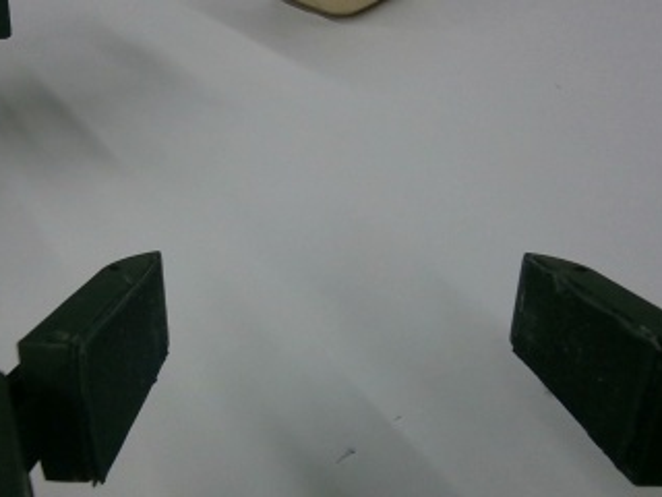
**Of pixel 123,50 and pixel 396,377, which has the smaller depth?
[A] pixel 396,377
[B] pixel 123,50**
A

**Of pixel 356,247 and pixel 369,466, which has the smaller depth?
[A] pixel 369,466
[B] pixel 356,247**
A

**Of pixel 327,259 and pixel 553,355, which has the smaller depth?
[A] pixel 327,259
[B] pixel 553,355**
B

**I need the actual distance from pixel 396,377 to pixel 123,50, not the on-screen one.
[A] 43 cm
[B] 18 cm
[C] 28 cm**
C

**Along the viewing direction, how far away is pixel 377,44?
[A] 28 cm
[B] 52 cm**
A

